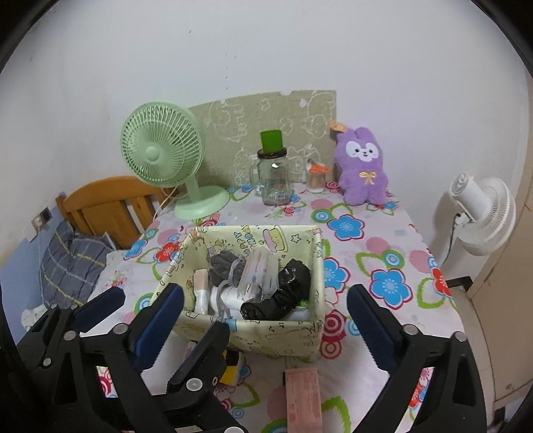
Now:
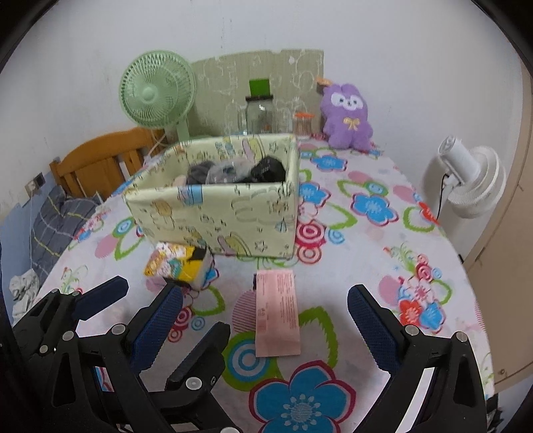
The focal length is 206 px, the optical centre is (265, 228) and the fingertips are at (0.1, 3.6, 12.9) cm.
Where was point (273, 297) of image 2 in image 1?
[301, 393]
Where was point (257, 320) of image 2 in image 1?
[288, 412]
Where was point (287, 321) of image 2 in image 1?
[313, 412]
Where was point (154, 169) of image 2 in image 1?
[173, 268]
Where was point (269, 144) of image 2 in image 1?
[291, 235]
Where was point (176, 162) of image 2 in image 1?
[194, 250]
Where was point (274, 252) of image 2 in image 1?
[301, 354]
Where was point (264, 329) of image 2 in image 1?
[294, 420]
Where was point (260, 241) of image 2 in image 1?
[288, 349]
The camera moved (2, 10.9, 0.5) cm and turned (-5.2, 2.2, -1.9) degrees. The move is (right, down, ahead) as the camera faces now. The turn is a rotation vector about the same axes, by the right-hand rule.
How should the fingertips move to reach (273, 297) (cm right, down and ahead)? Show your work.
Match in image 1: (301, 393)
Lens distortion: too large to triangulate
Depth ≈ 19.1 cm
Right of the camera ≈ 0.8 cm
Down from the camera ≈ 6.7 cm
Offset = (right, down, depth) - fingertips = (0.8, 6.7, 19.1) - (0.1, 3.6, 12.9) = (0.7, 3.1, 6.2) cm
Between the fingers? no
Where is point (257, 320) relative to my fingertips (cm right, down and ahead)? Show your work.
Match in image 1: (288, 412)
Lens distortion: too large to triangulate
Depth ≈ 17.5 cm
Right of the camera ≈ -0.7 cm
Down from the camera ≈ 8.5 cm
Offset = (right, down, depth) - fingertips = (-0.7, 8.5, 17.5) - (0.1, 3.6, 12.9) = (-0.8, 4.9, 4.6) cm
Between the fingers? no
